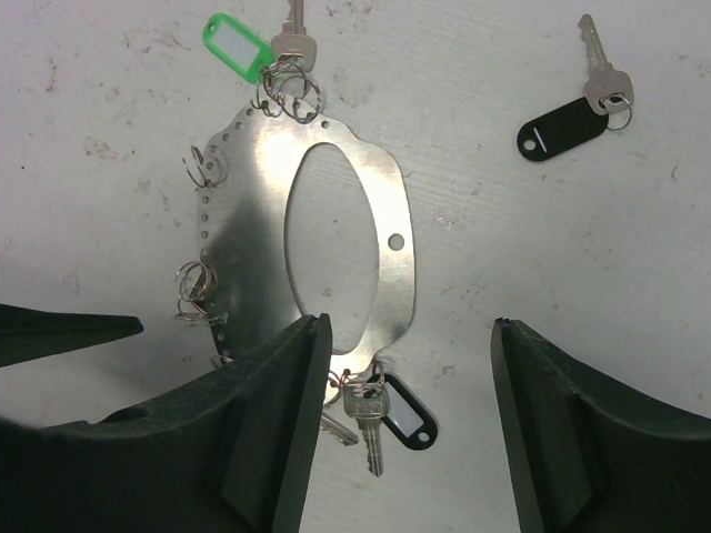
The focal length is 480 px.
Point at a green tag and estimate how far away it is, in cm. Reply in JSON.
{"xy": [230, 39], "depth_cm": 26.6}
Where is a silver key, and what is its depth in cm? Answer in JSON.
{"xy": [610, 82], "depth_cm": 24.6}
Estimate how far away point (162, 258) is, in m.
0.274
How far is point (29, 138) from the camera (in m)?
0.280
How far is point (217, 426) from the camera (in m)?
0.068
